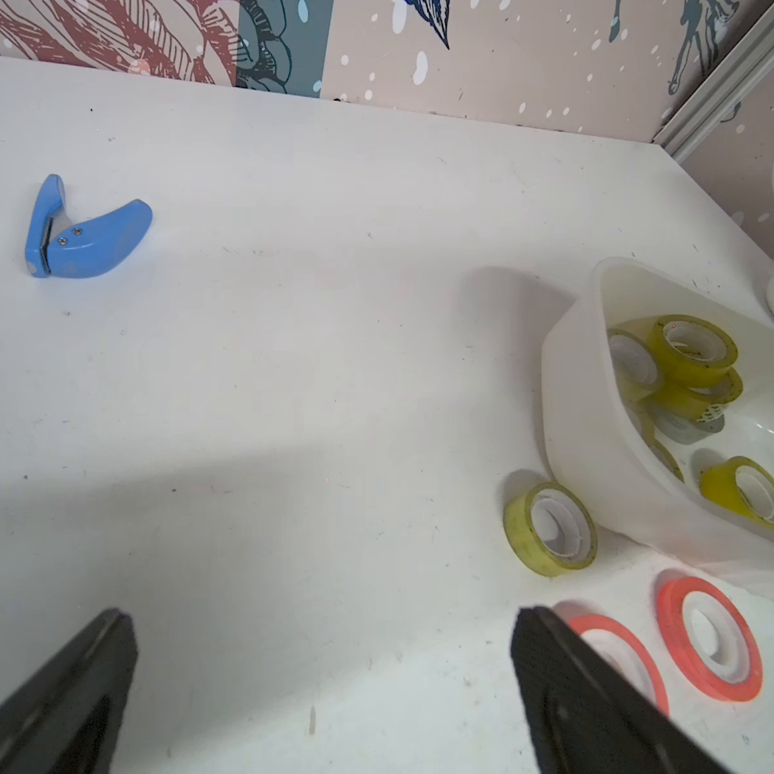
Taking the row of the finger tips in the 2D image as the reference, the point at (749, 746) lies below it.
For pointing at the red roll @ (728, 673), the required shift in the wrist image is down.
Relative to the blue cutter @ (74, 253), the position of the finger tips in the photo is lower.
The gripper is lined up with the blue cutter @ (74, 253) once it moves 128 mm left and 41 mm up.
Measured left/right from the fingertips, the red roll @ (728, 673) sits 206 mm right.
